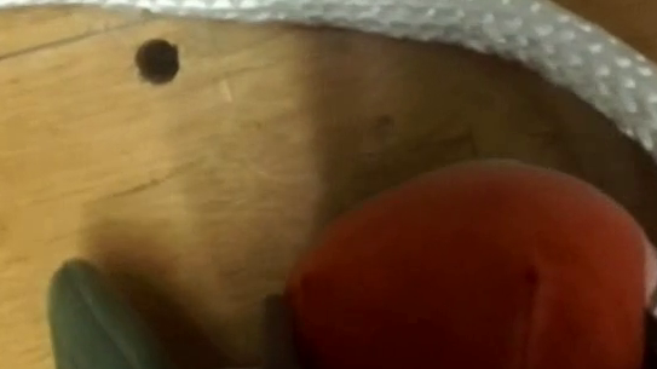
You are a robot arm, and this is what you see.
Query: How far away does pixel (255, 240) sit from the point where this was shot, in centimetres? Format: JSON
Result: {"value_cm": 19.4}
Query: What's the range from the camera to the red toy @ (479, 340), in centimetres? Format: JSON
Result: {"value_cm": 13.9}
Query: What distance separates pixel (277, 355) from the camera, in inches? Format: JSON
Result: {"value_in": 5.5}
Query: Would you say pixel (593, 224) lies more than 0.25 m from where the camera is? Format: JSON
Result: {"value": false}
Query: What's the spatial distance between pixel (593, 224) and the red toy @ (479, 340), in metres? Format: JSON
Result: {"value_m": 0.028}
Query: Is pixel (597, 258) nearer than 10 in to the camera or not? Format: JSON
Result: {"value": true}
